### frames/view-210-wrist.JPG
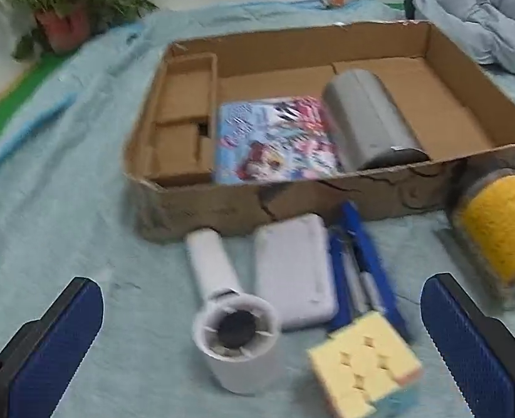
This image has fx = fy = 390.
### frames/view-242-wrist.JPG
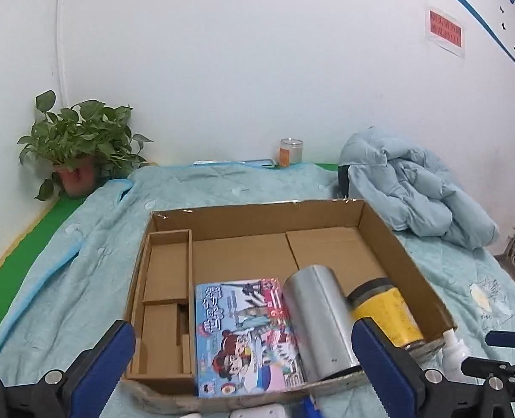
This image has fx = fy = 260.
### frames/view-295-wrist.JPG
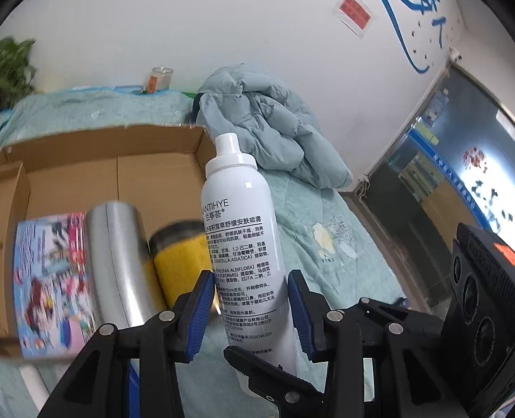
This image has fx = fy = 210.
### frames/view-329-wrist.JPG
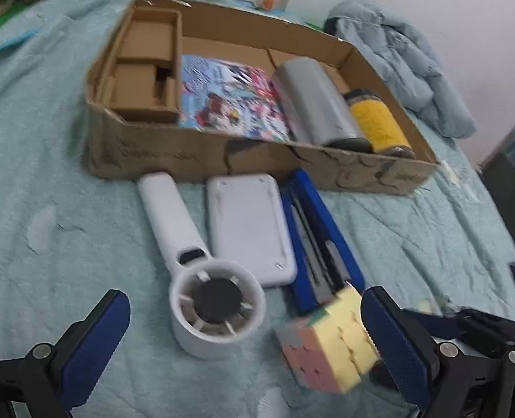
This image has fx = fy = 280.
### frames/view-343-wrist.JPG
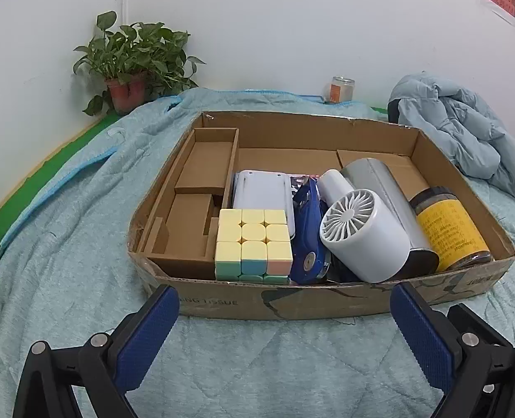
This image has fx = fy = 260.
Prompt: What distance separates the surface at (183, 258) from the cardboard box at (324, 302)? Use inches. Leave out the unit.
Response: 5.0

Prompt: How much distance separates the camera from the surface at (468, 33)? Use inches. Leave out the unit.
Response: 23.3

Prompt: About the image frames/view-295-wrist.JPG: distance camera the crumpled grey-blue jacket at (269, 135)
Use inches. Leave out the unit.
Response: 19.5

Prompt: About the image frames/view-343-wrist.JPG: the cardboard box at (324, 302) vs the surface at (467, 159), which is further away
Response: surface at (467, 159)

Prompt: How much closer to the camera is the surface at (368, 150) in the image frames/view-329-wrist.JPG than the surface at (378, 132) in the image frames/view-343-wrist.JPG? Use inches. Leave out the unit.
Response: 6.7

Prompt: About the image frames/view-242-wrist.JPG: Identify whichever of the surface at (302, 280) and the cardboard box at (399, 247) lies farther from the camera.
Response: cardboard box at (399, 247)

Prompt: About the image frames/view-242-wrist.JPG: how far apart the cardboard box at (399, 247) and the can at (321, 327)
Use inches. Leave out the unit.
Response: 9.8

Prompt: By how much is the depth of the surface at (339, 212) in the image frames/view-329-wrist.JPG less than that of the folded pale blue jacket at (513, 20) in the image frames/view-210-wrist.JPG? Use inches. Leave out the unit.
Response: 9.5

